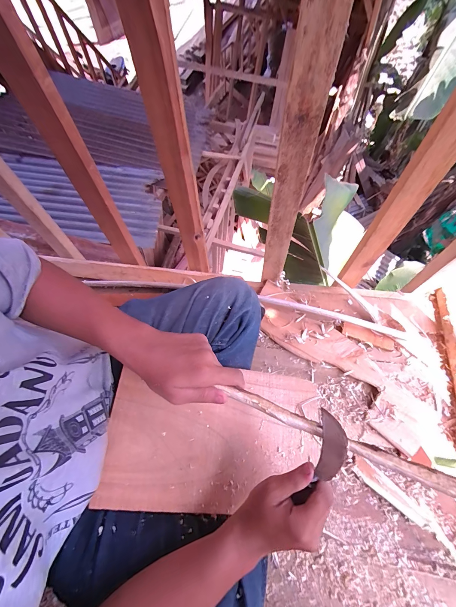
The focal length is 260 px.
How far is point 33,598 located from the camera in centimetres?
23.2

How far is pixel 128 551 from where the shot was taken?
1.109 feet

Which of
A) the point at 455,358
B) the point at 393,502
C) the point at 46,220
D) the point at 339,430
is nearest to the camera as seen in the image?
the point at 339,430

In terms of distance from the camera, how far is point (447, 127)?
337mm

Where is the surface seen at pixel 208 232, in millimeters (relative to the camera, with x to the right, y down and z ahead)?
(-158, -570, 2074)

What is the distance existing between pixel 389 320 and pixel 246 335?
388mm

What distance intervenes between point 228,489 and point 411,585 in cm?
37.9

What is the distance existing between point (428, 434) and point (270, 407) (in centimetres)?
46.9

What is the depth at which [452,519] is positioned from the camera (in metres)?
0.472

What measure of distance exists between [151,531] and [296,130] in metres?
0.591

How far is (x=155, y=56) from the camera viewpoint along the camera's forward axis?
1.052 ft

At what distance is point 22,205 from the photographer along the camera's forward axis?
617mm

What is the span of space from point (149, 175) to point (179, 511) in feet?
7.878

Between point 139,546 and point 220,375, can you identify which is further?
point 139,546

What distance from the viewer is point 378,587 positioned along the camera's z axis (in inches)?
17.18

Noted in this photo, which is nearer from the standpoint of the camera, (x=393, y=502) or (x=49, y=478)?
(x=49, y=478)

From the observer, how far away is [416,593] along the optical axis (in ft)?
1.412

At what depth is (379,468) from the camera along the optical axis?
511mm

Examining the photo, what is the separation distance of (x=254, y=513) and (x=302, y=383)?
0.690 ft

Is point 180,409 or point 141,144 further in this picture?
point 141,144

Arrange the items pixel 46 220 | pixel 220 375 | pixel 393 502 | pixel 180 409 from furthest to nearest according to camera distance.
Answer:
1. pixel 46 220
2. pixel 393 502
3. pixel 180 409
4. pixel 220 375

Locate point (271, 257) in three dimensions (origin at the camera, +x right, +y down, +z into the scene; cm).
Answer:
(10.6, -11.3, 63.0)

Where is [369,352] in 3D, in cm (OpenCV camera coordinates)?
(34.2, 11.8, 62.0)
